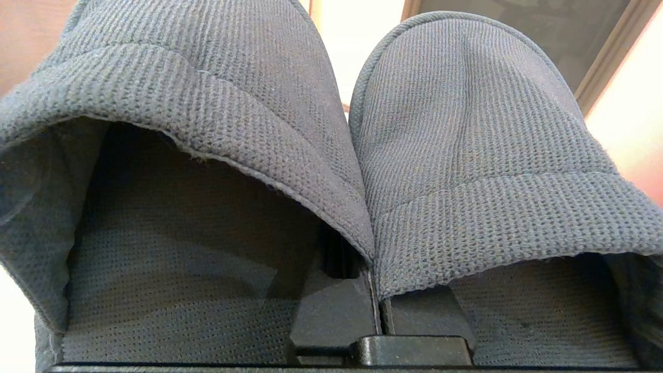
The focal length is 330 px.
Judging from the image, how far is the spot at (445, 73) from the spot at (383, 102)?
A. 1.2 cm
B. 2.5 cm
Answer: B
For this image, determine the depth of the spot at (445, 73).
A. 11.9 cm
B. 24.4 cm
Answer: A
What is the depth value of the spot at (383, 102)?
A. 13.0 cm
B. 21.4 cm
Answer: A
